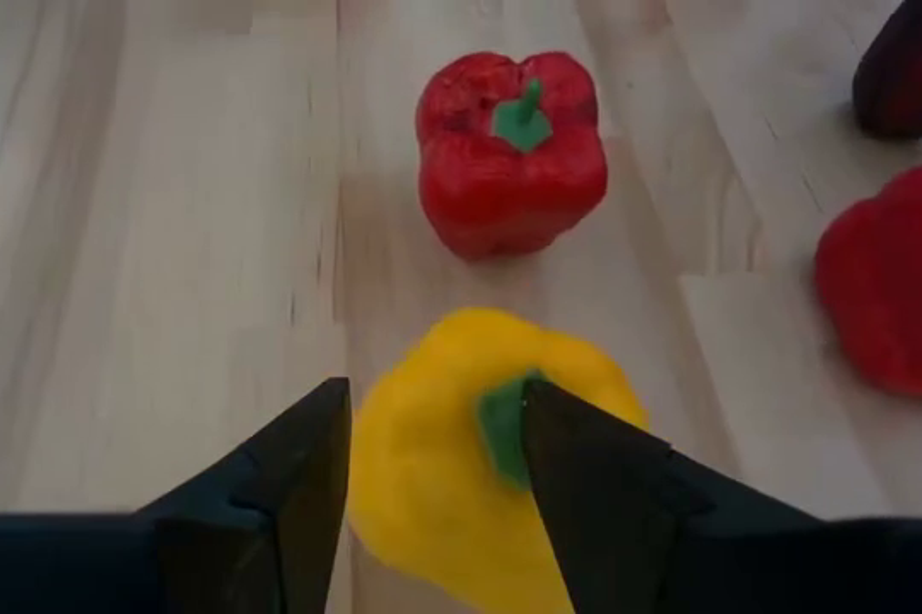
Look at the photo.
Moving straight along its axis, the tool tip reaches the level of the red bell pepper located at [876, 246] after 0.095 meters.
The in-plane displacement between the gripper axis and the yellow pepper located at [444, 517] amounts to 0.001 meters right and 0.027 meters down.
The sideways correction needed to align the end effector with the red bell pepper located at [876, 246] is 0.162 meters right.
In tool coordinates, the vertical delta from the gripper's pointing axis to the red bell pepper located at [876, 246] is 0.011 meters up.
